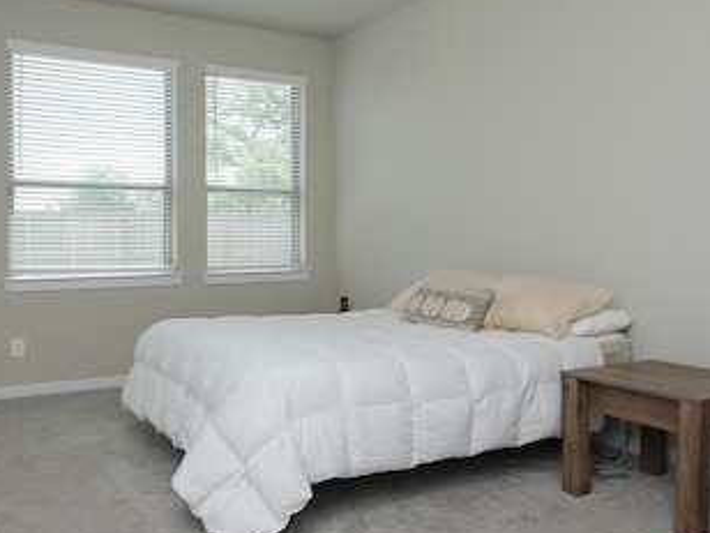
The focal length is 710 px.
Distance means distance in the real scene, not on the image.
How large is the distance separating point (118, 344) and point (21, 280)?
2.72 ft

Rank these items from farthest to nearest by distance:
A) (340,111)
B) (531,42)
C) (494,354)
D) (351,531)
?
(340,111), (531,42), (494,354), (351,531)

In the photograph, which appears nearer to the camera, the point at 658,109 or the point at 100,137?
the point at 658,109

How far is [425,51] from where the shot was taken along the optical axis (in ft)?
16.4

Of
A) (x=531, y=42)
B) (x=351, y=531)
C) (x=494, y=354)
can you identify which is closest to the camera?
(x=351, y=531)

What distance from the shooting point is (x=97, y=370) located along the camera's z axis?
4.94 metres

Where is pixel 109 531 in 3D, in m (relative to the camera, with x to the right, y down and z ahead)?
(-0.91, 0.98, 2.60)

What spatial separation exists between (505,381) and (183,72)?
342 centimetres

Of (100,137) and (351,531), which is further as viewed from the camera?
(100,137)

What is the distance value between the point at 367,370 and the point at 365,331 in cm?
79

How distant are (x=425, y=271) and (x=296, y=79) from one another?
197cm

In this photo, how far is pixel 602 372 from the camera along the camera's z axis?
3189 mm

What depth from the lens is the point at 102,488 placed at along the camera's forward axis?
9.95 ft

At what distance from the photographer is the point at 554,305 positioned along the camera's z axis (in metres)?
3.66

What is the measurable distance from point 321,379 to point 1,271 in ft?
9.40

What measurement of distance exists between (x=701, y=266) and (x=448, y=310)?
1.20m

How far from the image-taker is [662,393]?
110 inches

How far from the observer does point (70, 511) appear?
9.10ft

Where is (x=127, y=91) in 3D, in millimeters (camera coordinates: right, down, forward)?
(-1669, -1283, 5014)

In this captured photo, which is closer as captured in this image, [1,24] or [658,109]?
[658,109]

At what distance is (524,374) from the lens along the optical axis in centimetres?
325

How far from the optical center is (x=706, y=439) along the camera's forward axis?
2.69 meters

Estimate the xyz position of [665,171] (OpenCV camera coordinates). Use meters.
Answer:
(1.47, -0.46, 3.58)
